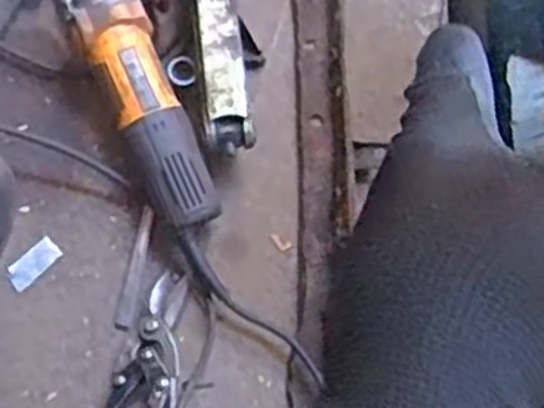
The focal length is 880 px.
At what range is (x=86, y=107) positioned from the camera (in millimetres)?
812

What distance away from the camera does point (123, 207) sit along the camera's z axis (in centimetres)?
79.4

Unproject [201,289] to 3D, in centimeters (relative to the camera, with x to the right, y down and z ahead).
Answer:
(-6.3, 7.5, 77.9)

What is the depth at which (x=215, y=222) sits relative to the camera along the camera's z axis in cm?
81.5

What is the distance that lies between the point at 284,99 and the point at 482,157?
1.913 ft

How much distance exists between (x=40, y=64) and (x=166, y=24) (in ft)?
0.418

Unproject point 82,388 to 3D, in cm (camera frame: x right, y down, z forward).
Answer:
(-16.5, 15.9, 75.9)

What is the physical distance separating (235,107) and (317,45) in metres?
0.136

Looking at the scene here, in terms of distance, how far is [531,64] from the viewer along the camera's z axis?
33.4 cm

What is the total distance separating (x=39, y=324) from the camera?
0.768 metres

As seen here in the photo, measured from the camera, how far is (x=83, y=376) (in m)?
0.761

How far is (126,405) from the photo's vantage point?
0.753m

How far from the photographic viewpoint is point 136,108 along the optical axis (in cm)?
74.9

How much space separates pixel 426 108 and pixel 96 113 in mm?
569

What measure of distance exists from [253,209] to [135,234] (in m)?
0.112

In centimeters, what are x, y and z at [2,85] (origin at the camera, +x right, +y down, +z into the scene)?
(-25.5, -11.2, 81.4)

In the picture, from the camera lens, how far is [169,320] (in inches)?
30.17

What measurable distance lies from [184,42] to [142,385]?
1.059 feet
